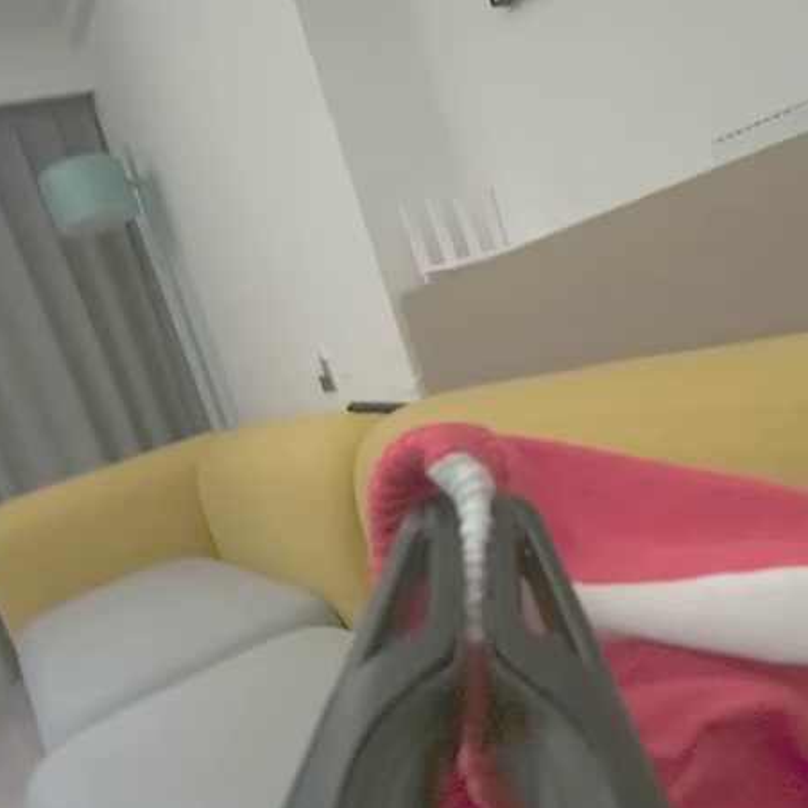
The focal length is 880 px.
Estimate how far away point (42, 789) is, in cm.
126.4
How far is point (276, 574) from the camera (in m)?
2.146
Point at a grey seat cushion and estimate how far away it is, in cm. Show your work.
Location: (120, 649)
Endpoints: (27, 690), (276, 580)
Size in pixels = √((276 - 27)² + (690 - 580)²) = 272 px
Actual size ≈ 56.6 cm
Depth = focal length × actual size / size in pixels = 880 × 56.6 / 272 = 183.1 cm
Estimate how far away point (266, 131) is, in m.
2.151
